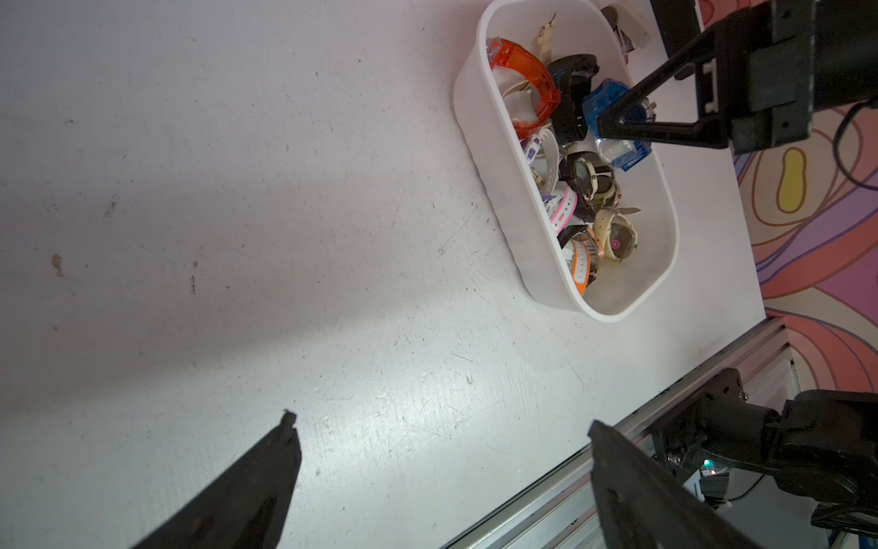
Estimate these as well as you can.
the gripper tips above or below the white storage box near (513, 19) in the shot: Below
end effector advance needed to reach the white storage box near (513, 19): 25.3 cm
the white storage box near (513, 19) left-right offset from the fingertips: Right by 6.2 cm
